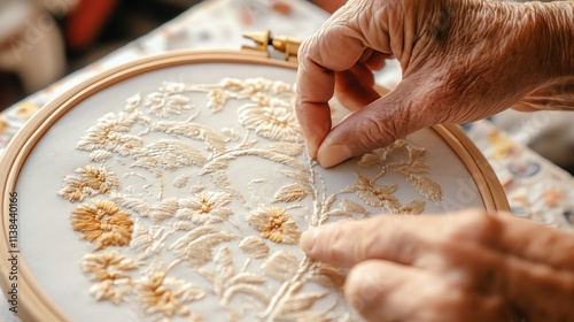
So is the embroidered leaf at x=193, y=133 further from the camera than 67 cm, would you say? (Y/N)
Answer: N
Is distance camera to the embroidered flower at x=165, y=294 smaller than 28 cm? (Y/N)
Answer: N
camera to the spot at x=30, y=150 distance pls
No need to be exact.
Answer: 45 cm
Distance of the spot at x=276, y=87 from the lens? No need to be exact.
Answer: 52 cm
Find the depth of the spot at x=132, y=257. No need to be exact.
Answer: 42 cm
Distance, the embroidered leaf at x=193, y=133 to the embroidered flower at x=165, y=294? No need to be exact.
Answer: 10 cm
